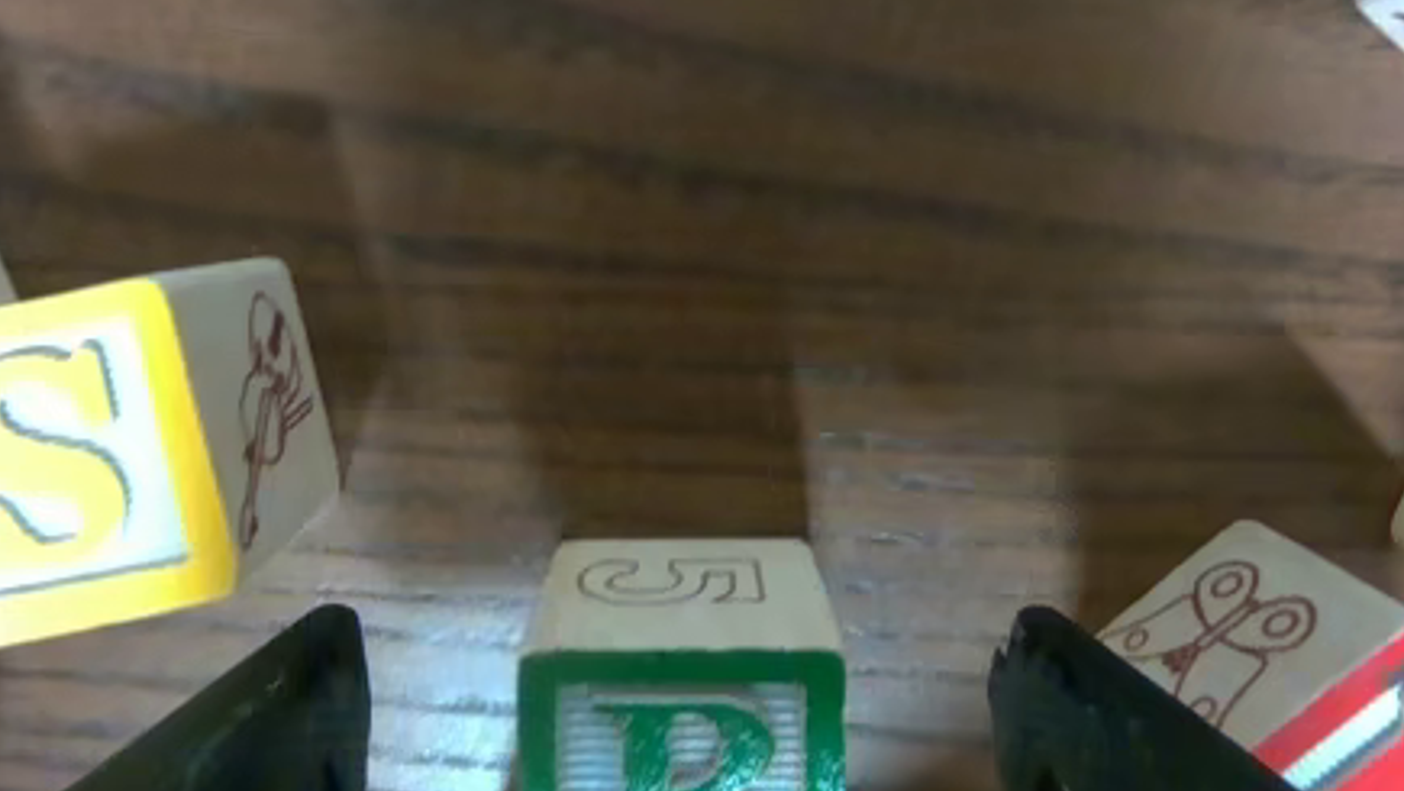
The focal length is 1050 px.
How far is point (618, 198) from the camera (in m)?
0.120
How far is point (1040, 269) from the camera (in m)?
0.120
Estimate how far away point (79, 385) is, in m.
0.091
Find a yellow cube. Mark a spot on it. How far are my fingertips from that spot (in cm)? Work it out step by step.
Where the fingertips would meet: pixel (662, 669), depth ≈ 9.5 cm
Yellow cube: pixel (95, 421), depth ≈ 9.2 cm
Ahead = object depth - fingertip depth = 9.2 - 9.5 = -0.3 cm
Right of the fingertips ≈ -5.0 cm
Down from the fingertips ≈ -2.3 cm
Total distance = √(ahead² + right² + down²) = √((-0.3)² + (-5.0)² + (-2.3)²) = 5.5 cm
